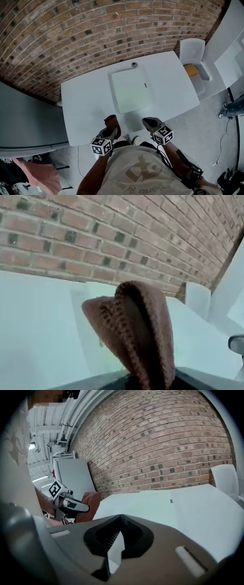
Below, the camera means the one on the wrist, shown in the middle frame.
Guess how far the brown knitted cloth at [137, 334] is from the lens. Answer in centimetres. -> Approx. 8.4 cm.
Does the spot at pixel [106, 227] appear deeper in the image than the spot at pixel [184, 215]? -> No.
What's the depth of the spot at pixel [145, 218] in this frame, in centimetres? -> Approx. 59.7 cm.
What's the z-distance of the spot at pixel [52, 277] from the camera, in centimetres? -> Approx. 55.3 cm.
